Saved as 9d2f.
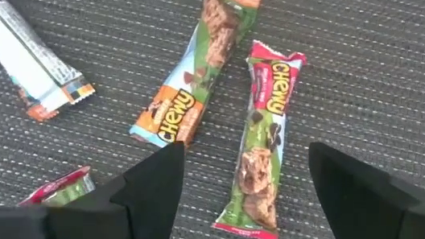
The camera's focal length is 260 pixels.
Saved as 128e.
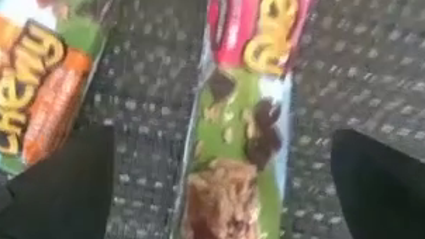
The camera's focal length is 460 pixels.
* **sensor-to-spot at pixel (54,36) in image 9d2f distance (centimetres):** 18.4
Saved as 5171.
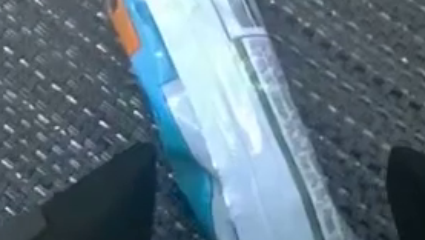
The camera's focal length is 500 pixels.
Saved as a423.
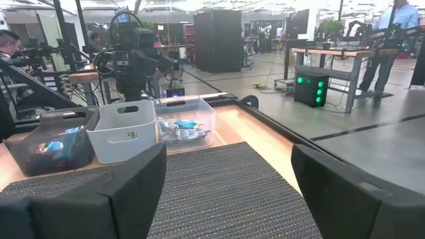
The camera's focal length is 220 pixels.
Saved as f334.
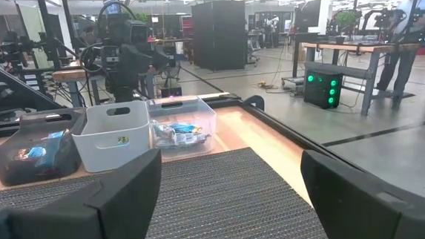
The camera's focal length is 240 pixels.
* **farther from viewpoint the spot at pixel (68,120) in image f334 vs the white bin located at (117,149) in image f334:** spot at pixel (68,120) in image f334
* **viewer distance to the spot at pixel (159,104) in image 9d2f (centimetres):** 16.1
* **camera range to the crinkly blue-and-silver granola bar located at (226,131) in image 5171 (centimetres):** 9.4
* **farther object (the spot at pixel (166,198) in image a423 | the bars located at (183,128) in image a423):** bars located at (183,128) in image a423
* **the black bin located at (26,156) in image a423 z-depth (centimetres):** 40.1
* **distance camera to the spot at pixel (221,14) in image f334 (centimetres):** 442.8
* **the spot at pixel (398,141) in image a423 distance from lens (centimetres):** 219.9
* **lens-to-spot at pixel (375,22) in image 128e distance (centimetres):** 13.5
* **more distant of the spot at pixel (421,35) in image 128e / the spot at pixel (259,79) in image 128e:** spot at pixel (421,35) in image 128e
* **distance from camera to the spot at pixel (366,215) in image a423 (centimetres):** 6.1
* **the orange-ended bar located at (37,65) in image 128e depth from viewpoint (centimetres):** 10.8
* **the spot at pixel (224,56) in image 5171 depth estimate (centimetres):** 9.8
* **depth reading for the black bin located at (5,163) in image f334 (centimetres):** 40.1
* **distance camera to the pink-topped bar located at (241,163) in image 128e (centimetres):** 10.7
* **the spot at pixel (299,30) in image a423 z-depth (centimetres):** 346.1
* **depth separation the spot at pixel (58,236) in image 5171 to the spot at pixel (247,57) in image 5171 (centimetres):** 3.0
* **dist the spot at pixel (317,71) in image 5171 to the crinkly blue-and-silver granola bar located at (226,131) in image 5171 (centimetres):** 3.7
